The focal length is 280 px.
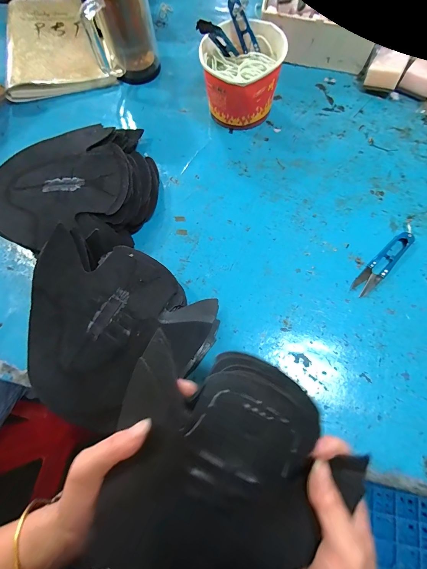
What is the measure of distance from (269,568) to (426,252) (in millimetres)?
369

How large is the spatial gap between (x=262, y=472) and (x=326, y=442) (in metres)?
0.05

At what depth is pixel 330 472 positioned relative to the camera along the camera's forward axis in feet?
0.68

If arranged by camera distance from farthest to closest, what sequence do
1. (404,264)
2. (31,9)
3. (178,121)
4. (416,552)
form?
(416,552)
(31,9)
(178,121)
(404,264)

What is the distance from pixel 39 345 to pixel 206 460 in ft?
0.70

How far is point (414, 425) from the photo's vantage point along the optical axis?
0.28 m

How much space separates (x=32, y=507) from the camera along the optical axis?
9.48 inches

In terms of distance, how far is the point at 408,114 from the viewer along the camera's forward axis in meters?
0.43

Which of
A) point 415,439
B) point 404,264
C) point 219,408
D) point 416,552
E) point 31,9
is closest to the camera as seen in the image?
point 219,408

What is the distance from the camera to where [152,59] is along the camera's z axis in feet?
1.54

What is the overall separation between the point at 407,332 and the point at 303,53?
0.46 metres

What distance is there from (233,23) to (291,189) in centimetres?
24.9

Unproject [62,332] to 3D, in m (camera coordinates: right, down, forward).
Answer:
(-0.160, 0.051, 0.293)

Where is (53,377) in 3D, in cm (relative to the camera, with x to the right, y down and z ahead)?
(-16.5, 9.6, 28.6)

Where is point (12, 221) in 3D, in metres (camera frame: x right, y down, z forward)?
(-0.237, -0.074, 0.327)

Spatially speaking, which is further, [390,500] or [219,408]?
[390,500]

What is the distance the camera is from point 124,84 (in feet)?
1.54

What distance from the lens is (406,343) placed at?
314 millimetres

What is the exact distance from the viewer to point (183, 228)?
1.225 ft

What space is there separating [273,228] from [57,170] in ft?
0.93

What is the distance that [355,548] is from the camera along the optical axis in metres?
0.18

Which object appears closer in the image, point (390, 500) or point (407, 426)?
point (407, 426)

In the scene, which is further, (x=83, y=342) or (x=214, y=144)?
(x=214, y=144)
